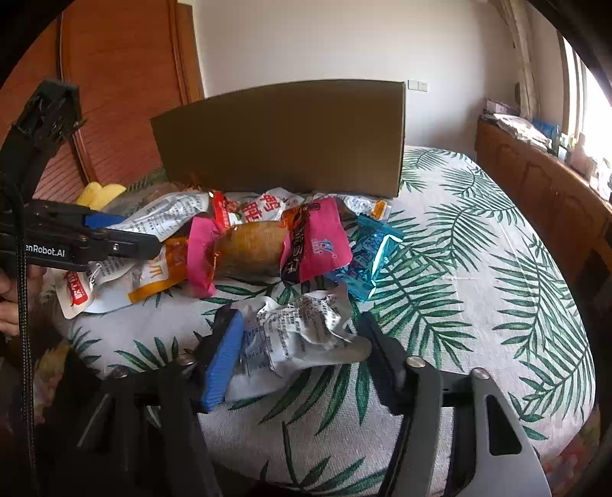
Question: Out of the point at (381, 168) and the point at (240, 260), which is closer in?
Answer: The point at (240, 260)

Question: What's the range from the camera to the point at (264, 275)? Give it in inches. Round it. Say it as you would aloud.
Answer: Six inches

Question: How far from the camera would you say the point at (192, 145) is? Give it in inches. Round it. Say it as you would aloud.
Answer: Ten inches

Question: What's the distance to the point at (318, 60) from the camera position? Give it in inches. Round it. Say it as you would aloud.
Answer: Fifty-seven inches

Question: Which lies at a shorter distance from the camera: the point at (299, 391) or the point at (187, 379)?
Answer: The point at (187, 379)

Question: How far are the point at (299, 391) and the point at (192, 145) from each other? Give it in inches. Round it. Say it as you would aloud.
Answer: Eleven inches

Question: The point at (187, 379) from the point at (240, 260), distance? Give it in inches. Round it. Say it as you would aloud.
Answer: Four inches

